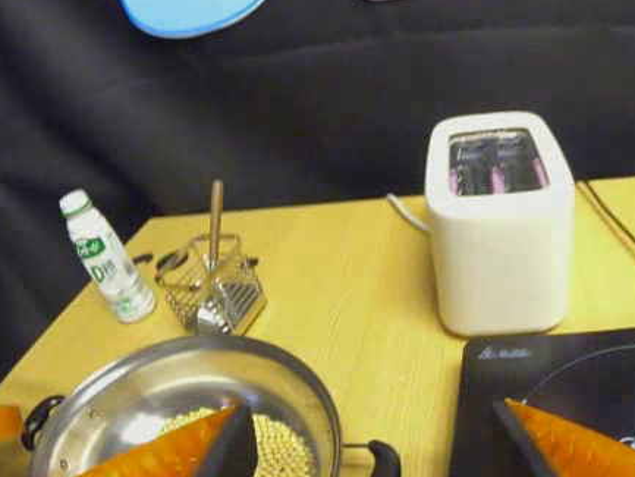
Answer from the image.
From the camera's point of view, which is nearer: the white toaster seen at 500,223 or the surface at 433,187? The white toaster seen at 500,223.
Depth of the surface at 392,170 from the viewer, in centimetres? 82.6 centimetres.
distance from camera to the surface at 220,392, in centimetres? 42.5 centimetres.
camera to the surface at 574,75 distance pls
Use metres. 0.657 metres.
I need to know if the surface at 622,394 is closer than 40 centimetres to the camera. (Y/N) Y.
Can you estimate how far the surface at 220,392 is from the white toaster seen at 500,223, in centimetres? 30.4 centimetres.
